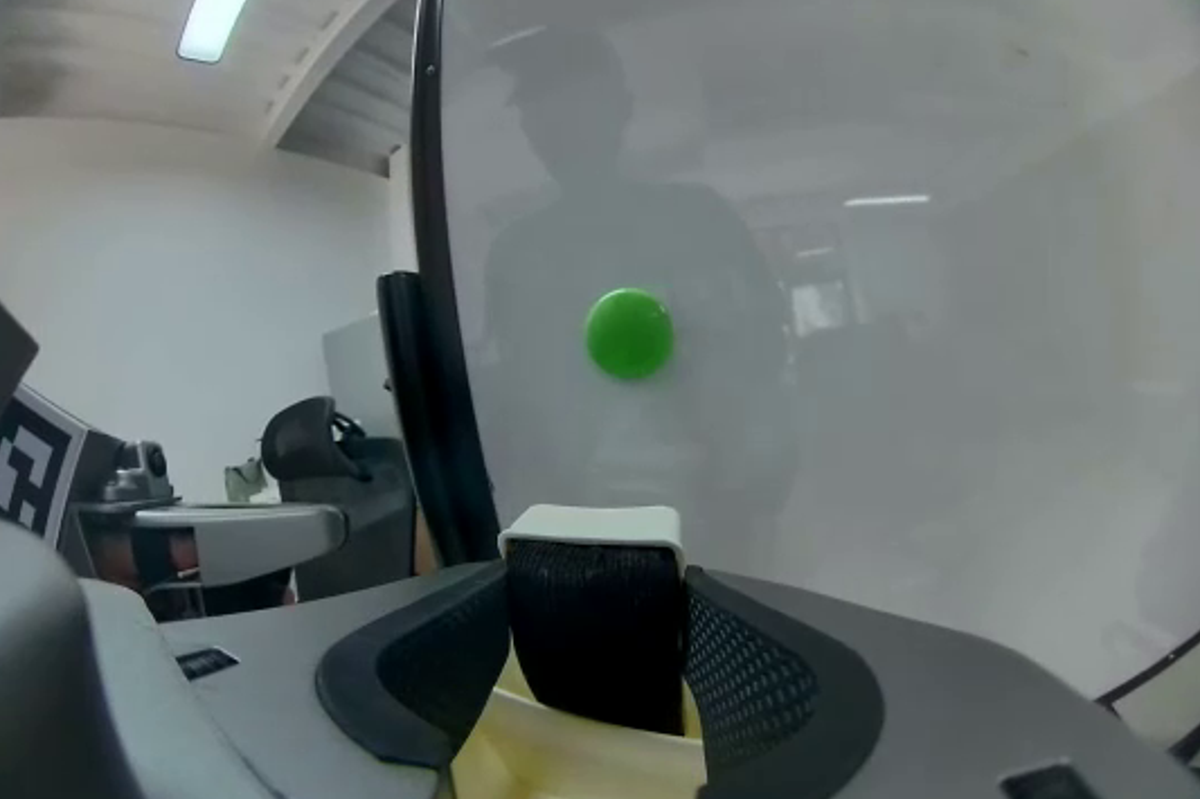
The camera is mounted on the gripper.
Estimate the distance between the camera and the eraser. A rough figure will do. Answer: Seen from the camera, the eraser lies at a depth of 81 mm.
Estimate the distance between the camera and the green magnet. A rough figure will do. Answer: Seen from the camera, the green magnet lies at a depth of 125 mm.
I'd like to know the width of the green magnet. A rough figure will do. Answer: Measured across, the green magnet comes to 33 mm.
